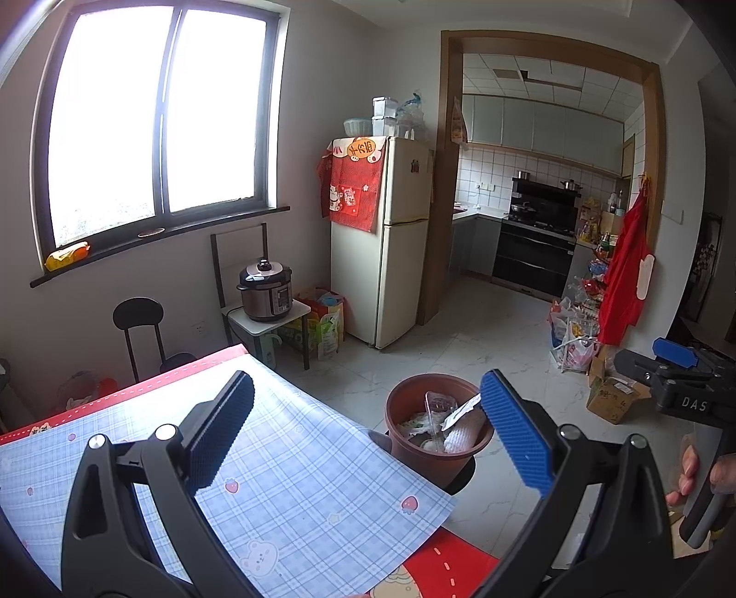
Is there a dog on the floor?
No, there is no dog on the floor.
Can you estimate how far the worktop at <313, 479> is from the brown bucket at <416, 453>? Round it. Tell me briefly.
Straight line: 0.2 meters.
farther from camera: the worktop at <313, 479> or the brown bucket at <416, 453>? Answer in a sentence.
The brown bucket is the more distant one.
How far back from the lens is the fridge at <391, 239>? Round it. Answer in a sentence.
The camera is 1.6 meters from the fridge at <391, 239>.
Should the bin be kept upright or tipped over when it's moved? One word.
Upright
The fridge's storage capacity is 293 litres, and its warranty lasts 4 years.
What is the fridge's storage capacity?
The fridge's storage capacity is 293 litres.
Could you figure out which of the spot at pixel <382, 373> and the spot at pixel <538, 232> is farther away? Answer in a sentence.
That would be the spot at pixel <538, 232>.
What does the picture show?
A home dining area with a checked tablecloth, a fridge, a bin and a cooker on a chair, with a kitchen seen through a wood-framed doorway.
